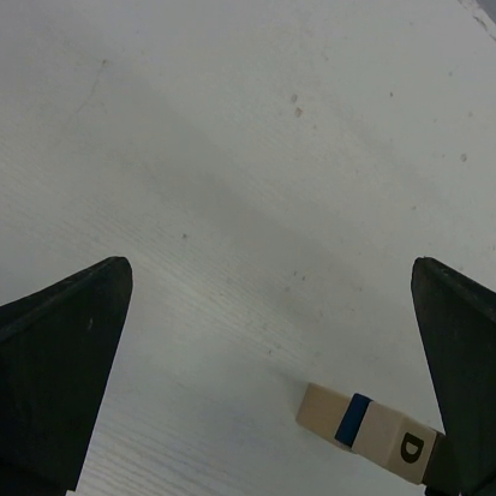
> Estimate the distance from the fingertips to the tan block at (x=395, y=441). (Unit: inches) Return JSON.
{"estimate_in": 6.9}
